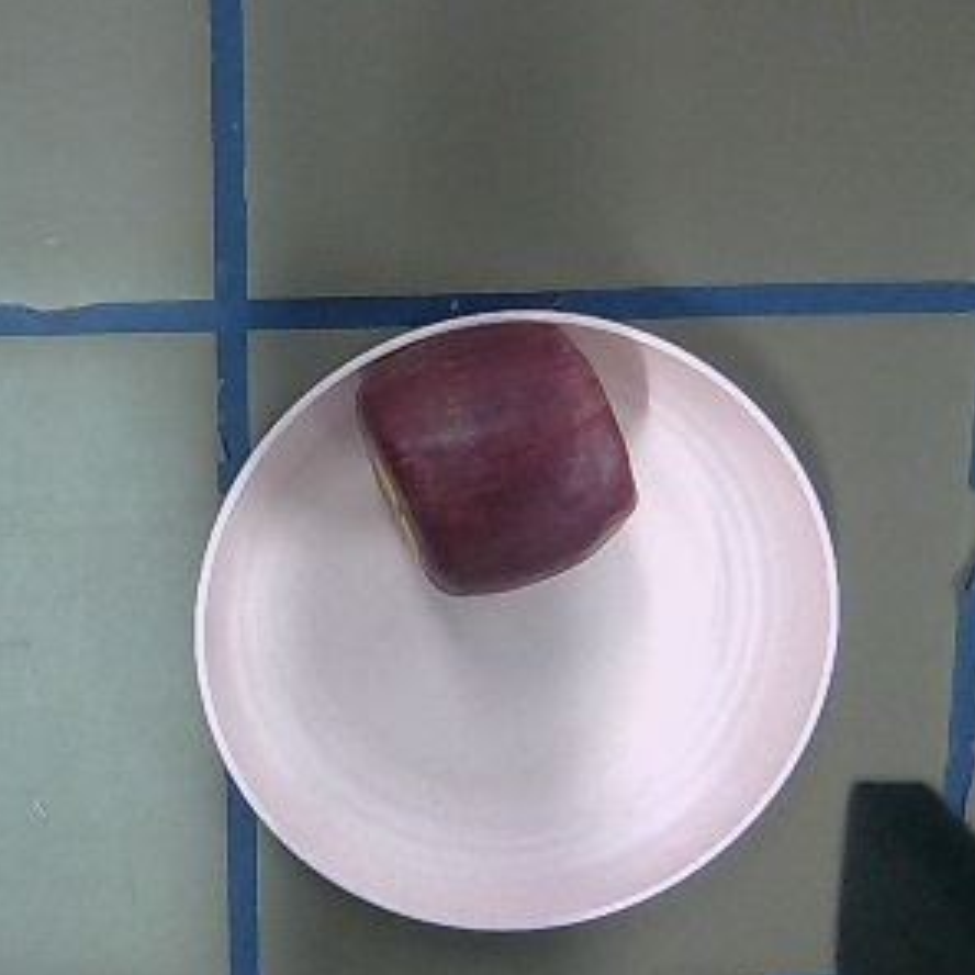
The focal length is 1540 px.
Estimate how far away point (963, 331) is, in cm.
48.3
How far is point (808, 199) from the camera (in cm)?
47.4
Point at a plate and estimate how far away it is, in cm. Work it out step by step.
Pixel: (535, 755)
Edge pixels: (290, 847), (742, 395)
Size in pixels = √((742 - 290)² + (847 - 395)²) = 639 px
True size ≈ 19.7 cm
Distance = focal length × true size / size in pixels = 1540 × 19.7 / 639 = 47.5 cm
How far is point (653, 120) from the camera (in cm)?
46.8
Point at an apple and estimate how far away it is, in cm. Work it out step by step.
Pixel: (489, 426)
Edge pixels: (458, 330), (540, 577)
Size in pixels = √((540 - 458)² + (577 - 330)²) = 260 px
True size ≈ 7.2 cm
Distance = focal length × true size / size in pixels = 1540 × 7.2 / 260 = 42.6 cm
